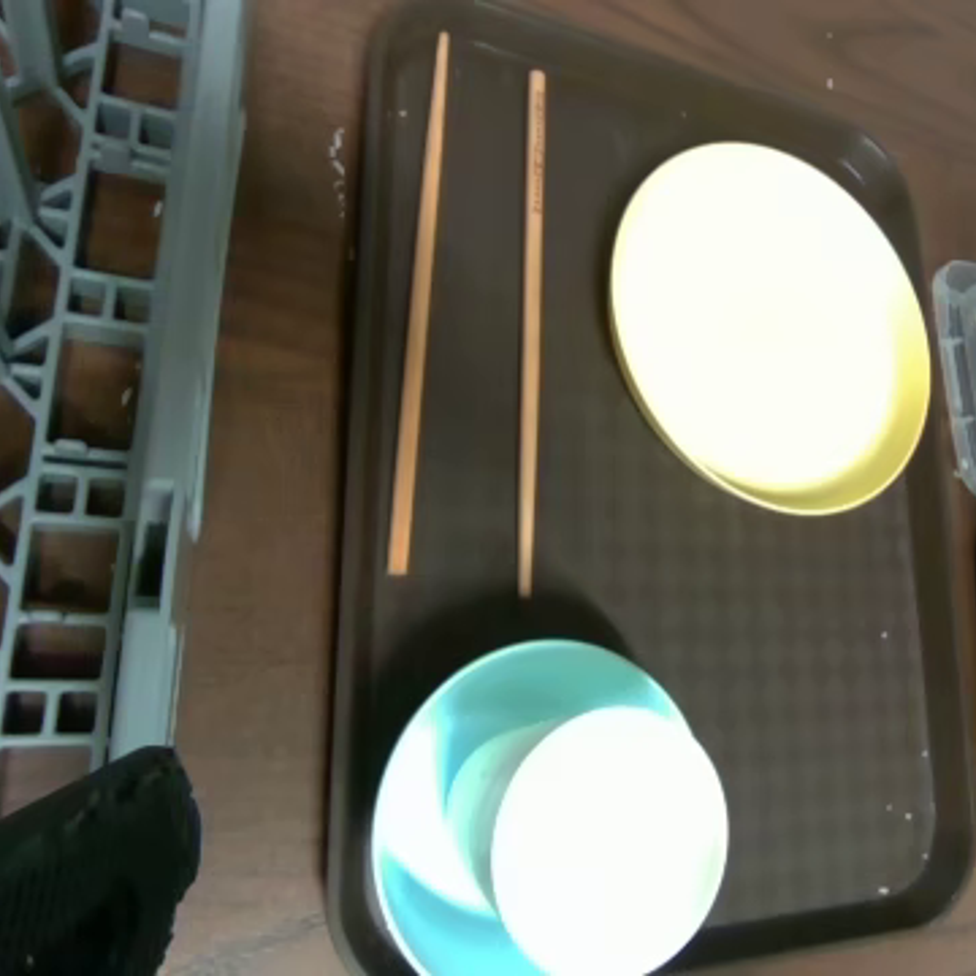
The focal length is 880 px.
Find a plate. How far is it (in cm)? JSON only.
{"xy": [763, 299], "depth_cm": 43.8}
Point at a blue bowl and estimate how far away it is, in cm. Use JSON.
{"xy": [540, 679], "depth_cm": 30.1}
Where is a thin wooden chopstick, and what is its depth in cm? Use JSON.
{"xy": [437, 85], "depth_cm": 37.9}
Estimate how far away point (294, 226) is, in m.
0.34
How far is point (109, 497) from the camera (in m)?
0.28
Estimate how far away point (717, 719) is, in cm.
37.9
